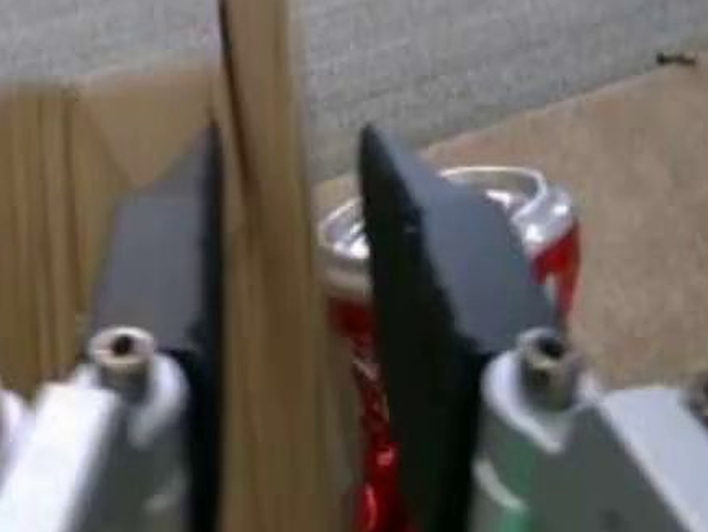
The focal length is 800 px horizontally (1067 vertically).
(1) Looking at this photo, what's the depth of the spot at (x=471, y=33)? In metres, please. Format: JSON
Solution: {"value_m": 0.98}
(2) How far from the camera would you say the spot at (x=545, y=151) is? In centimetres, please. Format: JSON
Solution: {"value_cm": 82}
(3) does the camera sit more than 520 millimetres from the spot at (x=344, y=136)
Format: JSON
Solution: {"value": true}
